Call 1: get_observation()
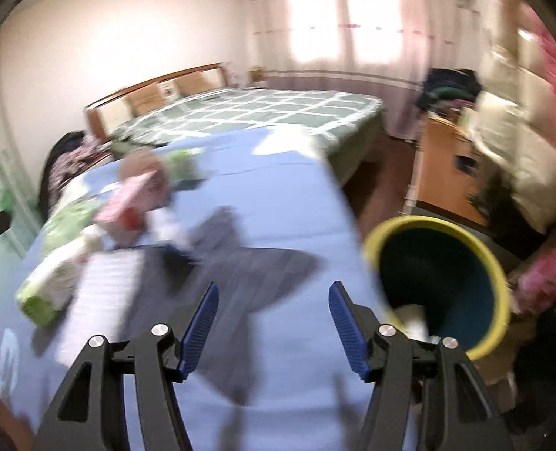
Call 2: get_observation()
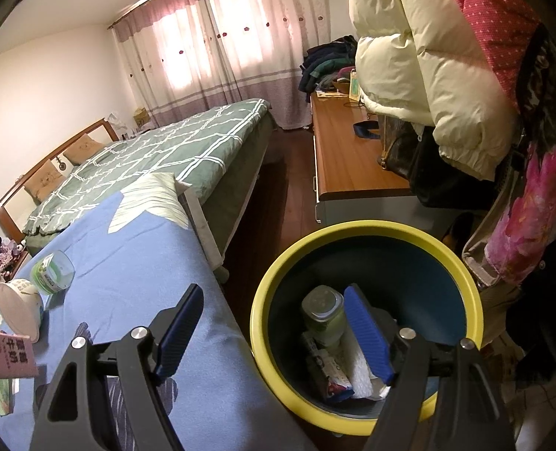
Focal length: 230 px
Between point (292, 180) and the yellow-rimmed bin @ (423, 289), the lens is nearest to the yellow-rimmed bin @ (423, 289).
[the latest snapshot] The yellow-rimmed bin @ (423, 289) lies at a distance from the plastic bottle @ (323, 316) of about 14 cm.
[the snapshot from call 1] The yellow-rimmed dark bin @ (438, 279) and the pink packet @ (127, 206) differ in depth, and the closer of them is the pink packet.
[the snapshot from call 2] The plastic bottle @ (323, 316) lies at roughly 26 cm from the camera.
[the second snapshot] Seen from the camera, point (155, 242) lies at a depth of 23 cm.
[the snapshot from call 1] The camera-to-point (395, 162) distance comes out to 214 cm.
